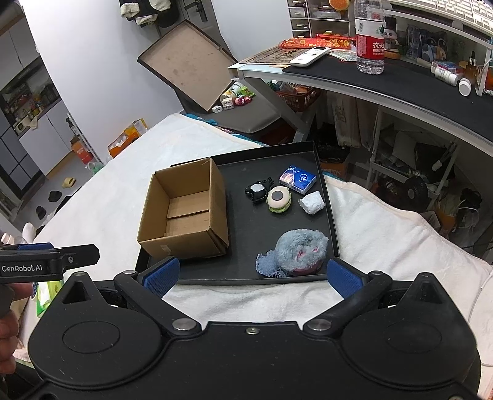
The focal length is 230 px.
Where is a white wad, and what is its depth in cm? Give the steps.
Location: (312, 202)
Opposite edges: (303, 209), (321, 197)
Size in the image = sqrt((321 - 303)^2 + (209 - 197)^2) = 22 px
Actual size ≈ 4.5 cm
Depth = focal length * actual size / size in the image = 230 * 4.5 / 22 = 47.0 cm
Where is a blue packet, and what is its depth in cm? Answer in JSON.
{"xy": [297, 179], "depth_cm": 50.4}
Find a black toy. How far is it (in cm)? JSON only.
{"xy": [257, 190], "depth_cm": 51.5}
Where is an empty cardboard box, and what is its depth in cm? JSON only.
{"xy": [185, 215], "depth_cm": 52.9}
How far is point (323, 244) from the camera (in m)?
0.366
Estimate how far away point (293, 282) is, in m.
0.377
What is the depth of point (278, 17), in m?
0.765
